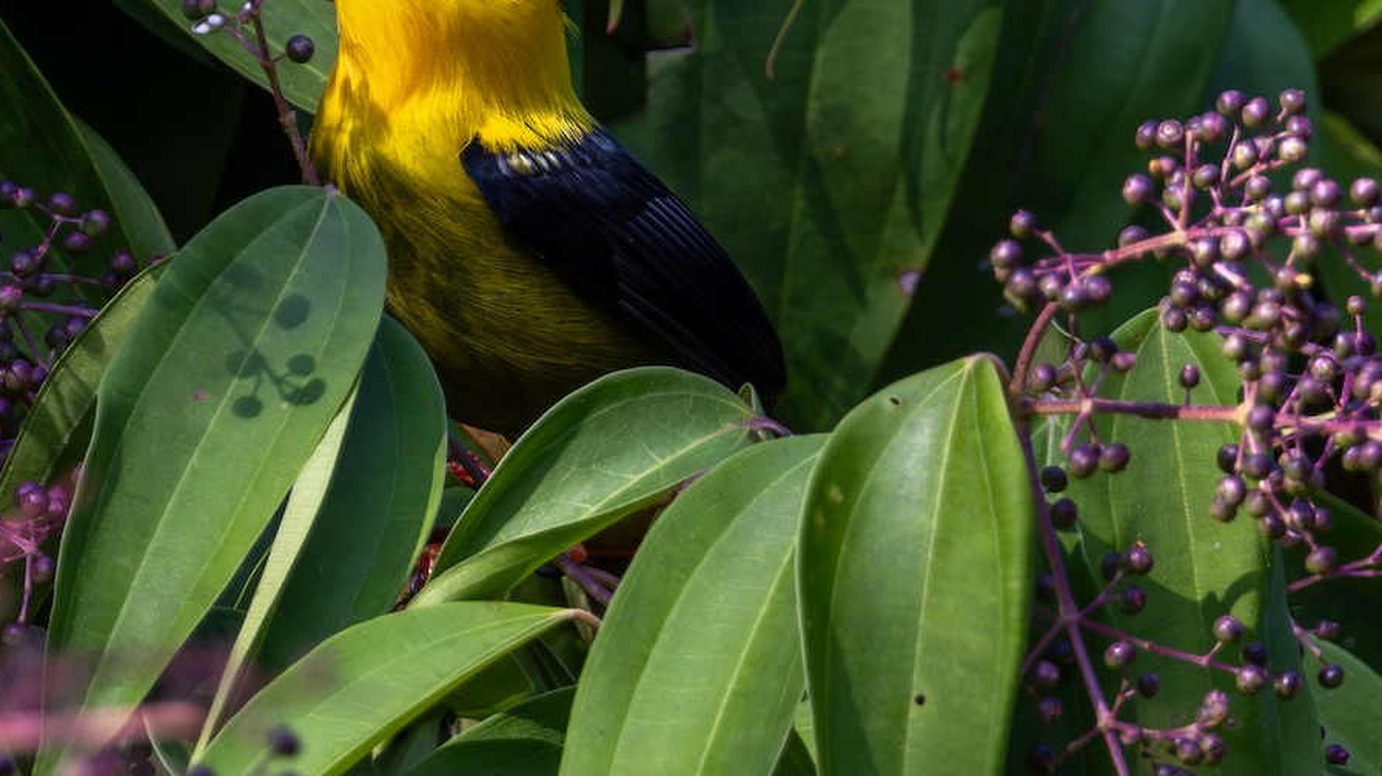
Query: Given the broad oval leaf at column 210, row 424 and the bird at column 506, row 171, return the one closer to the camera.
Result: broad oval leaf
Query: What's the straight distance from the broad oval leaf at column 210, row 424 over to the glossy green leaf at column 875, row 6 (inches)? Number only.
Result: 6.4
